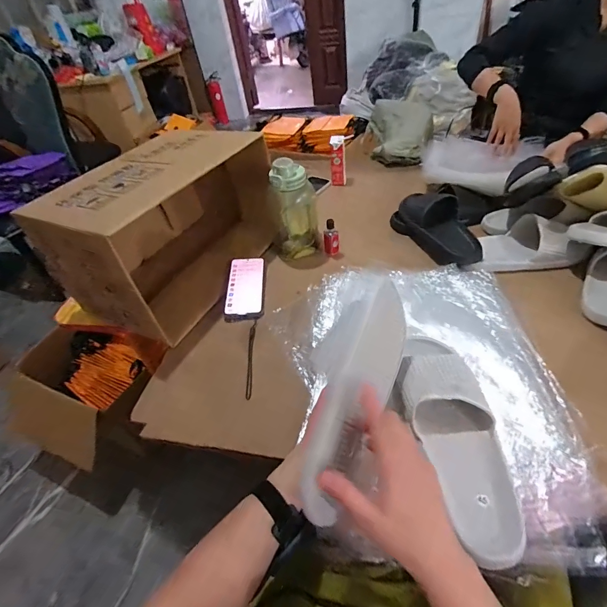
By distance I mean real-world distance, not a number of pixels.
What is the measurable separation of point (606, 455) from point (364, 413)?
43.7 centimetres

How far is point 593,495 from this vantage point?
0.421 m

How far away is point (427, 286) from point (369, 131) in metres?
1.173

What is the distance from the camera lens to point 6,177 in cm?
159.9

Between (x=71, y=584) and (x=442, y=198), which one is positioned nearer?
(x=442, y=198)

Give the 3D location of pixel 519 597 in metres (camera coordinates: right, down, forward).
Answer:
(0.259, 0.347, 0.440)

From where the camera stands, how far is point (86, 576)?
1.086 meters

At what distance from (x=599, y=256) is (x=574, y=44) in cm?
91.1

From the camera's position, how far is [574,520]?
1.374 ft

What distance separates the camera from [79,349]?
134.2 centimetres

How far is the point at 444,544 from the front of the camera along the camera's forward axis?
0.342 m

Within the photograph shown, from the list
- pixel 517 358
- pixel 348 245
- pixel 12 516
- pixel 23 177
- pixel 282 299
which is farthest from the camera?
pixel 23 177

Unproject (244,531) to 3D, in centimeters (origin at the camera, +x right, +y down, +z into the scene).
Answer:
(-6.3, 24.8, 41.4)

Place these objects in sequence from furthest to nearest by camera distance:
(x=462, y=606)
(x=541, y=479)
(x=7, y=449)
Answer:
1. (x=7, y=449)
2. (x=541, y=479)
3. (x=462, y=606)

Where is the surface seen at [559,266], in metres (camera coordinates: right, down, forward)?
(0.523, -0.079, 0.687)

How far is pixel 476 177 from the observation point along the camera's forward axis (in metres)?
0.992

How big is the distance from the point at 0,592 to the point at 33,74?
1961mm

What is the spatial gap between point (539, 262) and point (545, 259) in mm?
13

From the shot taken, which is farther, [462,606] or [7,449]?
[7,449]

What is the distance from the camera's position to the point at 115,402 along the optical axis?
1082mm

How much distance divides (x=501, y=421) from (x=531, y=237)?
1.445 feet

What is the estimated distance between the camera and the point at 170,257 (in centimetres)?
91.8
